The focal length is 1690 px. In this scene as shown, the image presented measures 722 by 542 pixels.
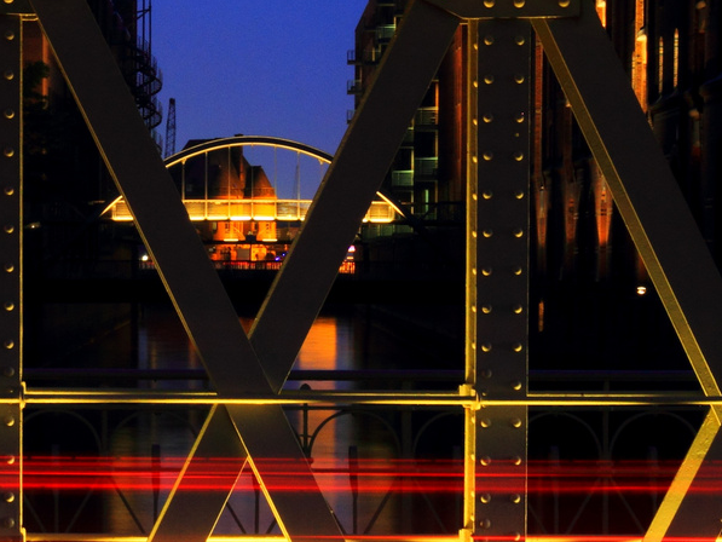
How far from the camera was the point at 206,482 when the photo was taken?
819 cm

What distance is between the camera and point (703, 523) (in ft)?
28.7

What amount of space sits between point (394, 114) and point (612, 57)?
1038 mm

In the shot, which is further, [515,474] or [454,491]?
[454,491]

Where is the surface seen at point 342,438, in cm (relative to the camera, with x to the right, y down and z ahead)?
(-41, 372, 3752)

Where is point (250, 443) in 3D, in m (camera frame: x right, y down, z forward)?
(-0.53, 0.82, 8.05)

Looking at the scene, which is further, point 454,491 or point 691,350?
point 454,491

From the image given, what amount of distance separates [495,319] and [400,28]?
149 centimetres

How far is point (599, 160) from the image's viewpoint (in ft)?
27.5

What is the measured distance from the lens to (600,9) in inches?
2149

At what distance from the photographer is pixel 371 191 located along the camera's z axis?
821cm

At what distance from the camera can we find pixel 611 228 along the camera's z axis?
170 ft

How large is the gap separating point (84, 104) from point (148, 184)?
476 millimetres

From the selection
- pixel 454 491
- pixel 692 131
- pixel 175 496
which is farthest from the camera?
pixel 692 131

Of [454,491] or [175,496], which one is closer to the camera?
[175,496]

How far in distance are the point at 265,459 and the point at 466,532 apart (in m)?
1.12

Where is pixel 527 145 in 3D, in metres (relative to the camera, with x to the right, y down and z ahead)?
(0.84, -0.63, 8.75)

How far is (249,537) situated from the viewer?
9.59 meters

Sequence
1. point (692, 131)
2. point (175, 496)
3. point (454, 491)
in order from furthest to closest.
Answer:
point (692, 131) → point (454, 491) → point (175, 496)

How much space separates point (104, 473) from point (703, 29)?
3454 centimetres

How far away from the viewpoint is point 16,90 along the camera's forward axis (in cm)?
804

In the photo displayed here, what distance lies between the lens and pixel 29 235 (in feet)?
205

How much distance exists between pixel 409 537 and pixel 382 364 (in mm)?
44652
